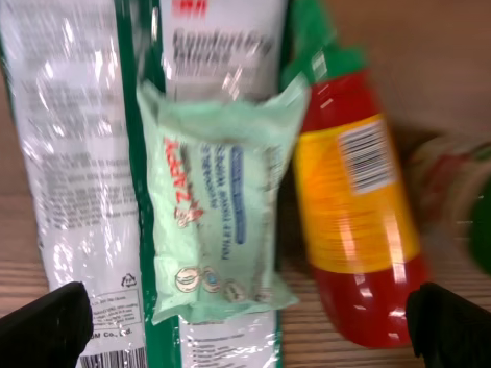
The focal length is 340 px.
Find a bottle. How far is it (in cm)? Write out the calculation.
Location: (361, 236)
Edges: (296, 185), (395, 158)
Span in the image = √((395 − 296)² + (185 − 158)²) = 103 px
Real span ≈ 4.9 cm
Distance = focal length × real span / span in the image = 340 × 4.9 / 103 = 16.2 cm
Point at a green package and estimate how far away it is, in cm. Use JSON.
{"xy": [219, 145], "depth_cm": 14.1}
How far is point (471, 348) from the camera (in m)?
0.073
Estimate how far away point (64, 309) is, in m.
0.083
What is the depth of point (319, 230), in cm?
16.9
